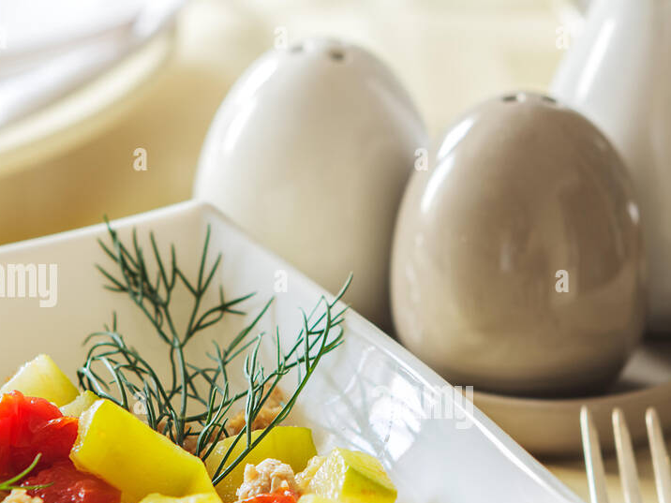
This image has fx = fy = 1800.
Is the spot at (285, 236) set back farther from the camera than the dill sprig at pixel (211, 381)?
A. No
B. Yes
B.
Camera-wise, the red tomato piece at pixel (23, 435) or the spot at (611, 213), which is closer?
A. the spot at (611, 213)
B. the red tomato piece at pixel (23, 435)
B.
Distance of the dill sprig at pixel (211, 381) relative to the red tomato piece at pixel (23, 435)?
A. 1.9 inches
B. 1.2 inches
A.
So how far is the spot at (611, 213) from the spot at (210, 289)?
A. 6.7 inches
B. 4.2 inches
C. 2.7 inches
B.
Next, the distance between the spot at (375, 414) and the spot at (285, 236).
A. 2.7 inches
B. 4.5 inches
B.
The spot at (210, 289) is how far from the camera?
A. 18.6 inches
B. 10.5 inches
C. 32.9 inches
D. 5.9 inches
A.
